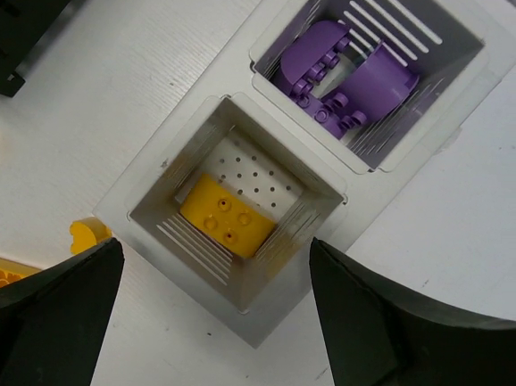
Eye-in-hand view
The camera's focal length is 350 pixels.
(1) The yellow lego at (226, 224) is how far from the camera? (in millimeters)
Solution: Somewhere near 235 millimeters.
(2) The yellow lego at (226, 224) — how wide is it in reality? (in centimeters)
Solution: I'd estimate 3.2 centimeters.
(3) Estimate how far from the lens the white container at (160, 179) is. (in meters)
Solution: It's 0.171 meters away.
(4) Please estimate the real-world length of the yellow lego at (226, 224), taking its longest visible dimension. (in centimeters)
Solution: 6.0 centimeters end to end.
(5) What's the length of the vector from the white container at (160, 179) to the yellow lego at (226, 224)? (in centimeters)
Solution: I'd say 7.6 centimeters.
